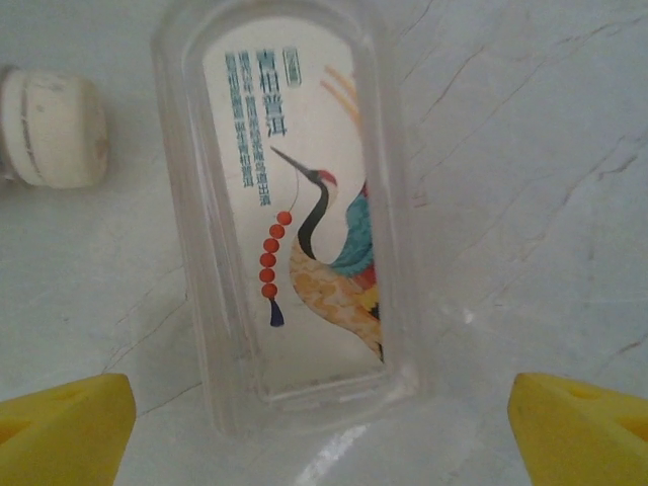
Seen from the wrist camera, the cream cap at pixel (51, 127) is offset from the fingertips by 7 centimeters to the left.
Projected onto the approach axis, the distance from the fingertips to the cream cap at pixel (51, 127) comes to 4 centimeters.
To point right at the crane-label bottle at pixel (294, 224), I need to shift 1 centimeter to the left and 4 centimeters up.
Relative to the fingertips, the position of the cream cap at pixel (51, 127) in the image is higher.
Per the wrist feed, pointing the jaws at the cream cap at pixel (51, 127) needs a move up.
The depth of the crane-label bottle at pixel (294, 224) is 8 centimeters.
